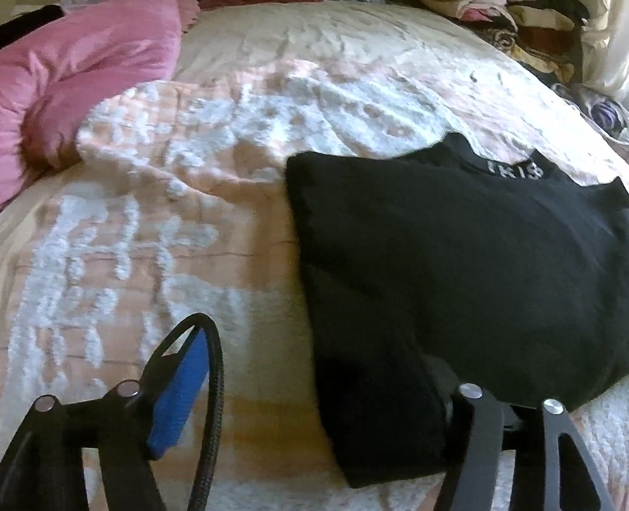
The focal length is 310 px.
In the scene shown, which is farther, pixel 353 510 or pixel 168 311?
pixel 168 311

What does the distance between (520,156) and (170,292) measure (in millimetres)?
401

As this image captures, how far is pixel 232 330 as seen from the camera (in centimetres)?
16.7

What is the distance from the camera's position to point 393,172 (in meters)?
0.22

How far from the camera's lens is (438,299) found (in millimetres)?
153

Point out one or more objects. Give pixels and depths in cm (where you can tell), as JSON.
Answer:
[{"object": "black garment", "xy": [473, 259], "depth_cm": 17.3}, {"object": "pink duvet", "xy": [22, 132]}]

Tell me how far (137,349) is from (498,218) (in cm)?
27.1

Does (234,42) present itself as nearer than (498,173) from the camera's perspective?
No

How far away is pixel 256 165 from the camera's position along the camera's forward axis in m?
0.25

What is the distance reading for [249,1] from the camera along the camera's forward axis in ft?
3.48

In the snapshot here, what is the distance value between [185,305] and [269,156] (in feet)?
0.47

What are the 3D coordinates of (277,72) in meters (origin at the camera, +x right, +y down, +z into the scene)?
(-0.050, -0.268, 0.394)

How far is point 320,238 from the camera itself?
185 mm

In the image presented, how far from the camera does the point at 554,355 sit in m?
0.14

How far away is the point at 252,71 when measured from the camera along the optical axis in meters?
0.39

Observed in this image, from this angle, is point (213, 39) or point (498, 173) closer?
point (498, 173)

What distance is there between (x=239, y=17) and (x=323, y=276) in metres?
1.09

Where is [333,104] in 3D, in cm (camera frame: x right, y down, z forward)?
(2.4, -17.9, 33.8)
